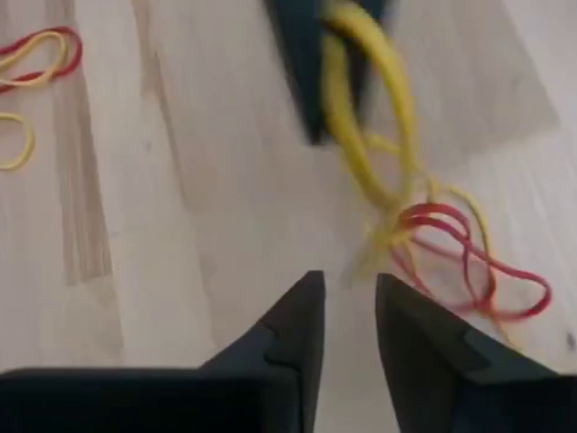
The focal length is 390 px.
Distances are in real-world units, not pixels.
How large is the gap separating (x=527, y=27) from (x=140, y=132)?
0.695ft

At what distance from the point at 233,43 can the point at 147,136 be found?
71 mm

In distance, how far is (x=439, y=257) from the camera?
0.571 ft

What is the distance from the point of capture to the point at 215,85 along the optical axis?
221mm

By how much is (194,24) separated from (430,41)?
5.31 inches

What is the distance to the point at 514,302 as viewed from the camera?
163 millimetres

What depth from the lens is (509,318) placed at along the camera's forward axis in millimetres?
162

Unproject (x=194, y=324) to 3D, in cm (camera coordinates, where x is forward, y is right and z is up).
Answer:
(19.3, -4.5, -5.2)

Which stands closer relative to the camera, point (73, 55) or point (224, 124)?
point (224, 124)

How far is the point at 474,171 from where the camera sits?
179 mm

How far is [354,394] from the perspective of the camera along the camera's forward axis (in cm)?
16.9

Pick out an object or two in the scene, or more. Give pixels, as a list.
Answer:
- red rubber band [474,262]
- yellow band [353,72]

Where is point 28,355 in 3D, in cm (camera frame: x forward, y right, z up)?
(20.9, -13.2, -7.1)

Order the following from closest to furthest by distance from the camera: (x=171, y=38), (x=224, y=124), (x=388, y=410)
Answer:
(x=388, y=410) → (x=224, y=124) → (x=171, y=38)

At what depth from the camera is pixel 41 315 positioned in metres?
0.212

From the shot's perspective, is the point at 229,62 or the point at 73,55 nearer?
the point at 229,62

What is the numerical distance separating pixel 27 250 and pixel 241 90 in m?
0.146

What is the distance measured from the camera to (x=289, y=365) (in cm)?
5.9
